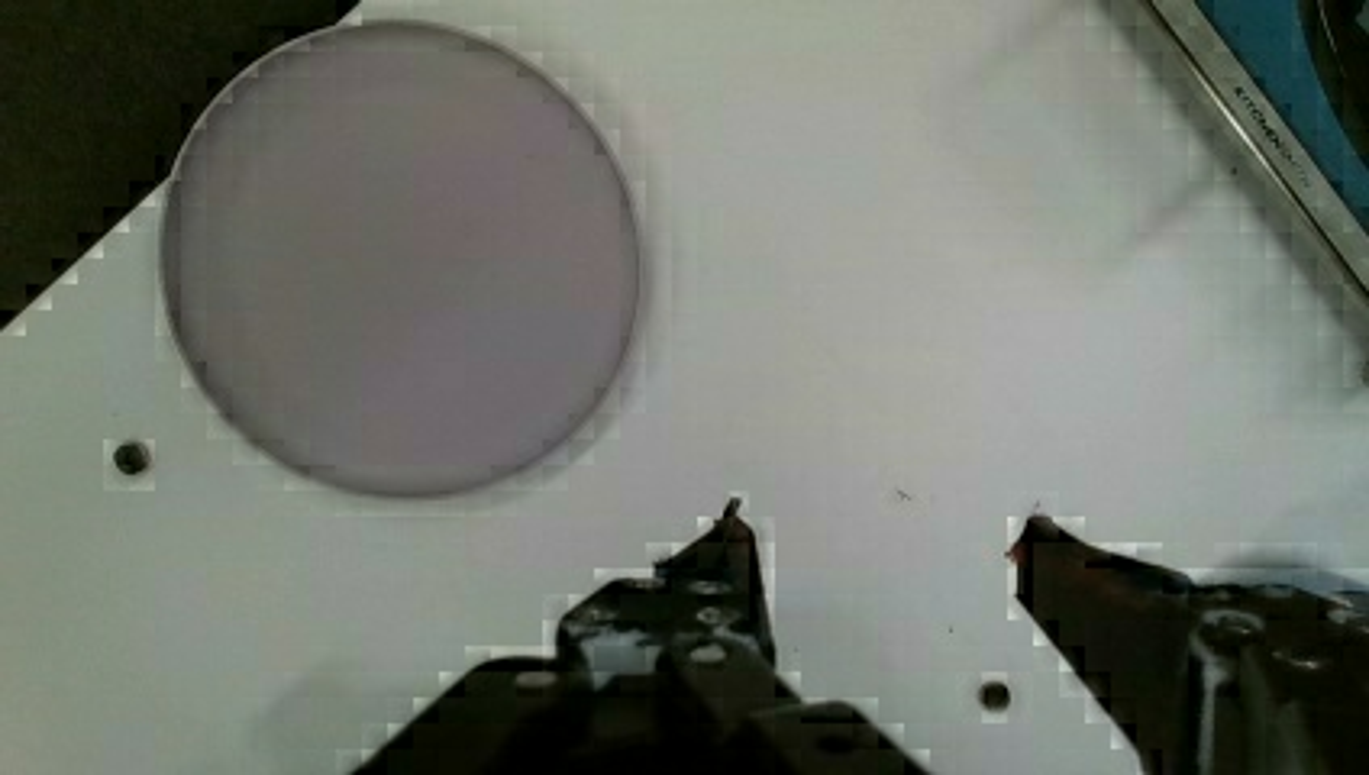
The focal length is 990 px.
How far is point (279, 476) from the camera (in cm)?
52.2
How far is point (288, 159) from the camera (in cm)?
47.1
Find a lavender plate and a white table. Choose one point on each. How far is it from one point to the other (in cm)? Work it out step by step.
Lavender plate: at (395, 256), depth ≈ 48.3 cm
White table: at (841, 324), depth ≈ 53.0 cm
Difference across the image ≈ 22.5 cm
Depth difference = 53.0 - 48.3 = 4.7 cm
Distance = √(difference across the image² + depth difference²) = √(22.5² + 4.7²) = 23.0 cm
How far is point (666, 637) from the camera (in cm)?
11.5
